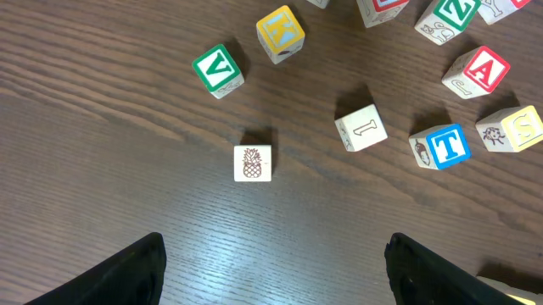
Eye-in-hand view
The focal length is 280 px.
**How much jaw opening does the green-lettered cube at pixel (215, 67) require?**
1.2 inches

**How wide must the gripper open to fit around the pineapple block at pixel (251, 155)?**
1.2 inches

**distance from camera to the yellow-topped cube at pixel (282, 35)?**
8.7 inches

